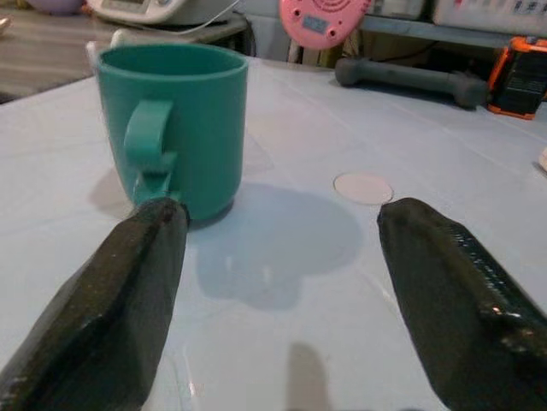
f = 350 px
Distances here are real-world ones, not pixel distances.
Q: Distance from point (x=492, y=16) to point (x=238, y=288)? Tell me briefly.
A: That's roughly 21.1 inches.
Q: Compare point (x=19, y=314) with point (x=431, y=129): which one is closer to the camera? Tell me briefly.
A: It's point (x=19, y=314).
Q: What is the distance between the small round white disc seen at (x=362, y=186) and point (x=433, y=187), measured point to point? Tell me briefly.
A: Best guess: 2.4 inches.
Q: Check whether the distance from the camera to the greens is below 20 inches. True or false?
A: The camera can't see the greens from here.
